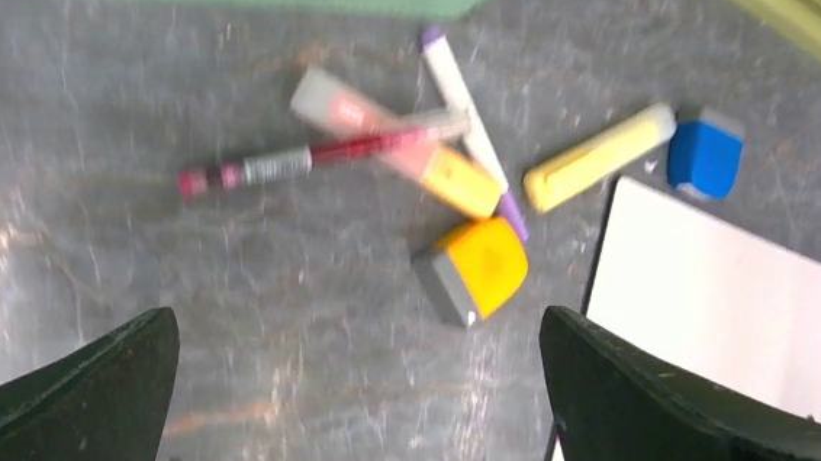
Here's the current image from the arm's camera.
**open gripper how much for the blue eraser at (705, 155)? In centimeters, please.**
4.7 cm.

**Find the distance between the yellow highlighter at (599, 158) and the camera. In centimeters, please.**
35.9 cm.

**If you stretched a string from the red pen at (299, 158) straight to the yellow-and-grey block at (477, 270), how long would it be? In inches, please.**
4.2 in.

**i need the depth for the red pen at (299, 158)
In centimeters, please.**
28.2 cm.

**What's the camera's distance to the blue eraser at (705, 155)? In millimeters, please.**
389 mm.

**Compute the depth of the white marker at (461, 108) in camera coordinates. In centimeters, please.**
32.6 cm.

